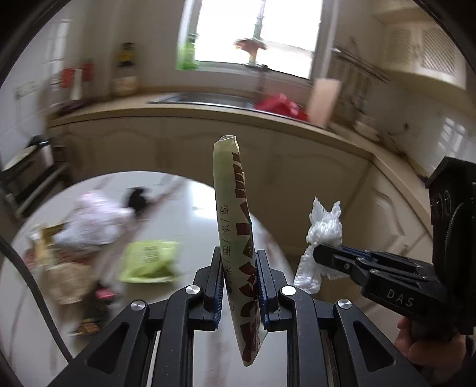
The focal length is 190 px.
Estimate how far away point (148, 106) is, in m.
0.715
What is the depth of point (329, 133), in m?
0.772
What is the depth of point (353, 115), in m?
1.078
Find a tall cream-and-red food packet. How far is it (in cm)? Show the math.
Pixel: (237, 246)
Edge pixels: (221, 253), (254, 248)
Span in the image = √((254 - 221)² + (253 - 248)²) = 33 px
True span ≈ 1.6 cm
Distance = focal length · true span / span in the image = 190 · 1.6 / 33 = 9.2 cm
